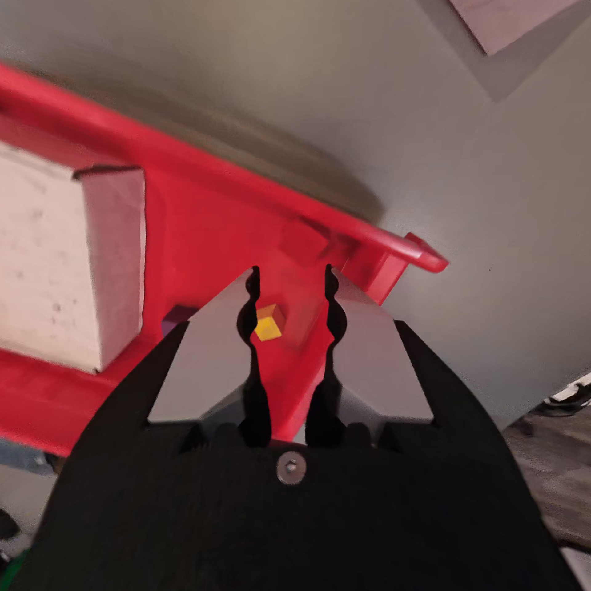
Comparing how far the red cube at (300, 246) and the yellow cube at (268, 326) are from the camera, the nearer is the red cube.
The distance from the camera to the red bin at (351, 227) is 75 millimeters.
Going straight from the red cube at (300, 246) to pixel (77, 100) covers 112 millimeters.
